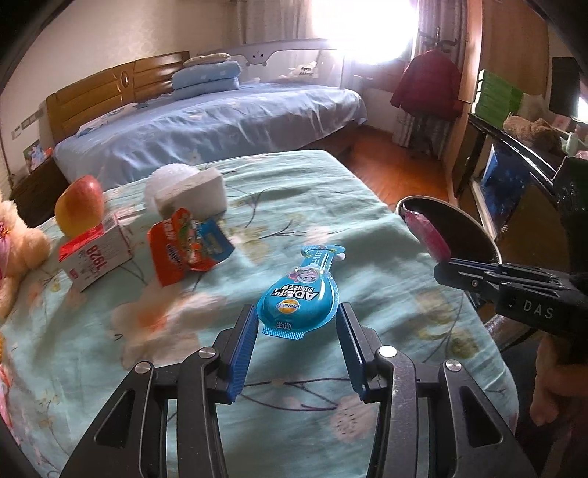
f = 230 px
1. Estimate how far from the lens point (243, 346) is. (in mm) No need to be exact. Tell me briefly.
I'd say 82 mm.
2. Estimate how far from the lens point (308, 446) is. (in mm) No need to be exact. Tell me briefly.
I'd say 101 mm.
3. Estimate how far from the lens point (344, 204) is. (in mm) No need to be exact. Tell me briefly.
I'd say 272 mm.
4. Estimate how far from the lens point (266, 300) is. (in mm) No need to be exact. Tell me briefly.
I'd say 115 mm.
